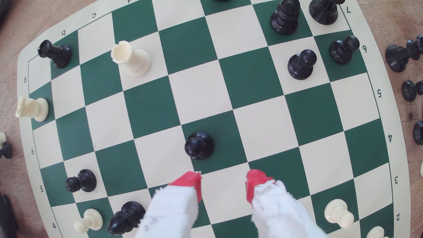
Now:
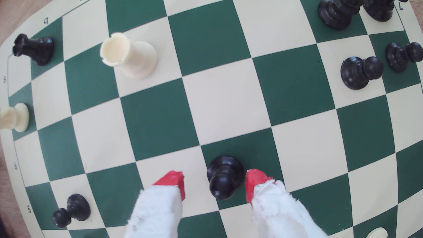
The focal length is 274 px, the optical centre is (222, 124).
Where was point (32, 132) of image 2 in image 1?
[50, 122]
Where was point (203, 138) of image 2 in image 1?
[183, 120]
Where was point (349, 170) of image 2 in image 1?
[299, 145]
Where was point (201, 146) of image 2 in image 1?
[182, 125]
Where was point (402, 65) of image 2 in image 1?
[345, 58]
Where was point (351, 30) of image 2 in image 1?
[298, 34]
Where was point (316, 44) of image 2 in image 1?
[267, 47]
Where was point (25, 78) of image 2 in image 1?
[46, 78]
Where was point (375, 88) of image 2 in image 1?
[319, 77]
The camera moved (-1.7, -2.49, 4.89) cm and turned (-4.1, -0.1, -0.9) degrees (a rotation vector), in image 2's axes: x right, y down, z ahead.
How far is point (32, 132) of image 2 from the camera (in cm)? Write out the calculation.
Match in image 1: (50, 122)
Lens distortion: too large to triangulate
Estimated depth ≈ 14.8 cm
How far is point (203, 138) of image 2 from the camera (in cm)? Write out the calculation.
Match in image 1: (183, 120)
Lens distortion: small
Without the rotation = (183, 120) rotated by (4.1, 0.1, 0.9) degrees = (184, 100)
Disparity in y = 100 − 138 = -38 px
Pixels from centre = 100 − 124 = -24 px
Depth = (focal length × move down − pixels from centre × move ahead) ÷ disparity = (274 × (-2.49) − (-24) × 4.89) ÷ (-38) = (-682.26 − (-117.36)) ÷ (-38) = -564.9 ÷ (-38) = 14.9 cm
